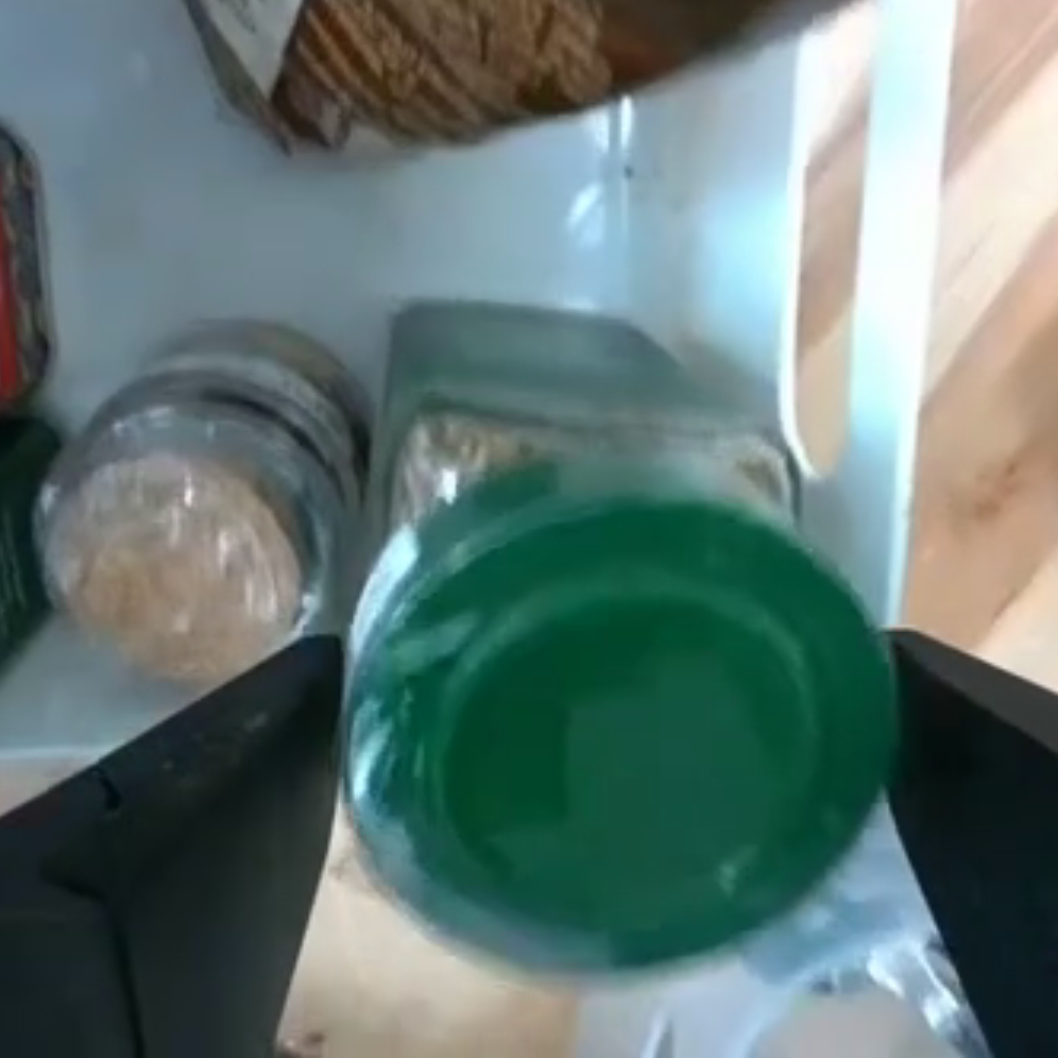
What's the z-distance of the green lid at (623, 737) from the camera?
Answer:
Roughly 8.3 cm.
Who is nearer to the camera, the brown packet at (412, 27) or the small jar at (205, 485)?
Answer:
The brown packet.
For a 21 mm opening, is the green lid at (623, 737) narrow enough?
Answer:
No.
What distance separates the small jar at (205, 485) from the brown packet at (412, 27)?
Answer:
Roughly 5.9 cm.
